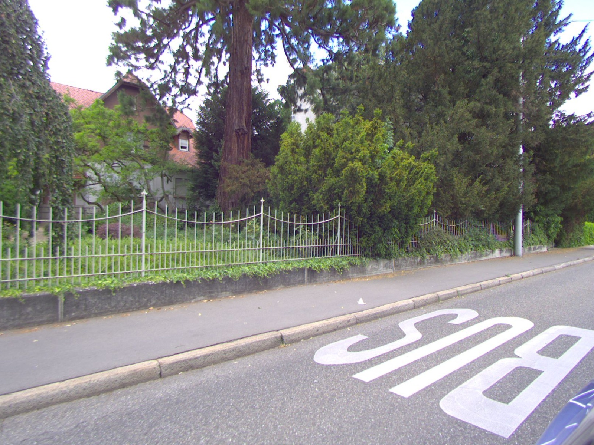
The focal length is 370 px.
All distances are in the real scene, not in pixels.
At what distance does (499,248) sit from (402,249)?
22.3 feet

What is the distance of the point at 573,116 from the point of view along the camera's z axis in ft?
55.5

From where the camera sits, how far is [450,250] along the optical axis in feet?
39.3

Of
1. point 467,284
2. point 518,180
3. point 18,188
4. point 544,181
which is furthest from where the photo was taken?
point 544,181

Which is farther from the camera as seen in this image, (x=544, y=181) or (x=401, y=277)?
(x=544, y=181)

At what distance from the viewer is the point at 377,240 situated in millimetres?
9432

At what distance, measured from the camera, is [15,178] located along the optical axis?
5617mm

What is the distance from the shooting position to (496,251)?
14.4m

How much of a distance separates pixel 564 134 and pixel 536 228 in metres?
4.29

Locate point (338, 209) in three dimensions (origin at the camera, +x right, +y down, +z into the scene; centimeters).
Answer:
(98, -31, 880)

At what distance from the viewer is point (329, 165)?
32.2 ft

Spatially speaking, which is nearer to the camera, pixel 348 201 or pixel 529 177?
pixel 348 201

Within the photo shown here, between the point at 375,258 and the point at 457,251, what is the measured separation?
4.43m

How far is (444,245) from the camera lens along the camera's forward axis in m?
11.8

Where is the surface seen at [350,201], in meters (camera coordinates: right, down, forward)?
(1.23, -0.47, 8.56)

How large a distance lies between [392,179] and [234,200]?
10.8 m

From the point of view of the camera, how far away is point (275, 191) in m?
10.2

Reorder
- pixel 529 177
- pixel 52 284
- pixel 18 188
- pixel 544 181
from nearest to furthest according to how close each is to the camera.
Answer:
pixel 52 284 < pixel 18 188 < pixel 529 177 < pixel 544 181

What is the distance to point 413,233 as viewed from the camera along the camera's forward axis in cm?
1075

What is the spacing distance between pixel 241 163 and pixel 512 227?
11884 mm

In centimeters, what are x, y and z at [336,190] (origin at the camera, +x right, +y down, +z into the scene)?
(94, -74, 875)

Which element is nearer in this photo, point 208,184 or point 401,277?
point 401,277

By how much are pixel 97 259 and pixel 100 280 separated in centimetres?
138
